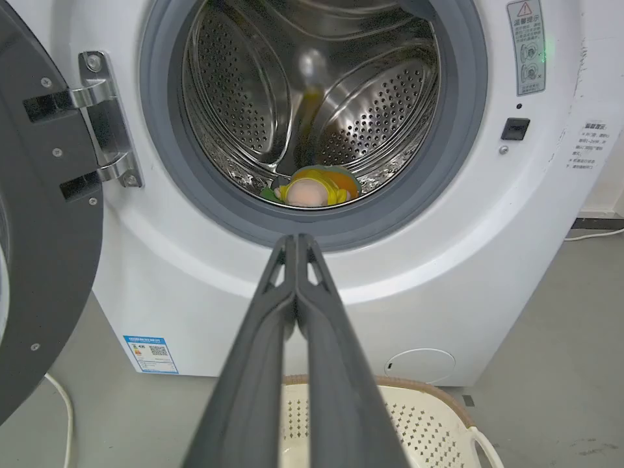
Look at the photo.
In this image, which is closer: the point at (534, 110) or the point at (553, 405)? -> The point at (534, 110) is nearer the lens.
camera to the point at (227, 290) distance pls -> It's roughly 17 in from the lens.
At what distance from the camera does the point at (380, 17) appear? -> 22 in or so.
The point at (425, 340) vs the point at (383, 93), which is nearer the lens? -> The point at (425, 340) is closest.
